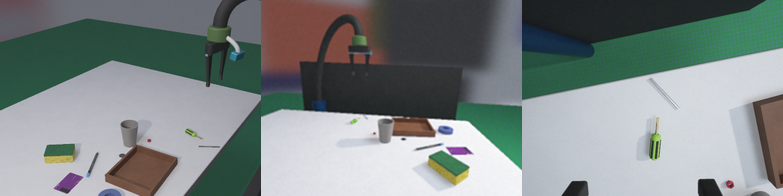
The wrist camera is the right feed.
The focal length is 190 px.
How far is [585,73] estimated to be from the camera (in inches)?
48.10

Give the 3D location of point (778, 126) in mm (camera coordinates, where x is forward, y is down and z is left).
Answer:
(353, 52, -232)

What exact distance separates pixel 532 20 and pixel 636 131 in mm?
500

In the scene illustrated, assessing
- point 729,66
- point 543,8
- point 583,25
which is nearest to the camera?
point 729,66

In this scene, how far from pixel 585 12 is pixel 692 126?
50.1 cm

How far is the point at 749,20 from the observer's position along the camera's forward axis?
114.9cm

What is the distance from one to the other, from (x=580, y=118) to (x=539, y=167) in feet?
0.445

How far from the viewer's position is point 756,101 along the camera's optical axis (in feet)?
1.128

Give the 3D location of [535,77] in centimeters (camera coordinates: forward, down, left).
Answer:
(123.2, -13.0, 75.7)

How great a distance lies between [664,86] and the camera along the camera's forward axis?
34.7cm

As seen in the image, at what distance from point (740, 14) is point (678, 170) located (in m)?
1.110

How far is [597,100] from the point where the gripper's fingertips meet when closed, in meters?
0.261

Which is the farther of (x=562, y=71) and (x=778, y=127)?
(x=562, y=71)

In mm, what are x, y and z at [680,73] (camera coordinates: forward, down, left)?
(342, -43, -51)

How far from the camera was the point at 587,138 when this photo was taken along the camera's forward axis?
0.367 meters

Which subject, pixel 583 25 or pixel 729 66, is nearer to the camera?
pixel 729 66

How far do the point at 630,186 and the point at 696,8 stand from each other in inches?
30.47

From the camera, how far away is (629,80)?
1.136 ft

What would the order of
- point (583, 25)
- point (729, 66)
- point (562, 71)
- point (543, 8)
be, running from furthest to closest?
1. point (562, 71)
2. point (583, 25)
3. point (543, 8)
4. point (729, 66)

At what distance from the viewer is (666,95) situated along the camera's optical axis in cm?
34.5

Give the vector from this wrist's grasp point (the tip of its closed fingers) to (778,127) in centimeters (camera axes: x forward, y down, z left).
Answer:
(23.7, 0.1, -23.9)

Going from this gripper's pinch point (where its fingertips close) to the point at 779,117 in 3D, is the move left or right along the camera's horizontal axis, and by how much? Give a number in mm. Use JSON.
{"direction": "right", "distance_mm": 239}

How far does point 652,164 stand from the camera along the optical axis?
0.374 m

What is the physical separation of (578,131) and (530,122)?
9.4cm

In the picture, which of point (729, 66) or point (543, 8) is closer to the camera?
point (729, 66)

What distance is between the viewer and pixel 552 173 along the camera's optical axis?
38.1 centimetres
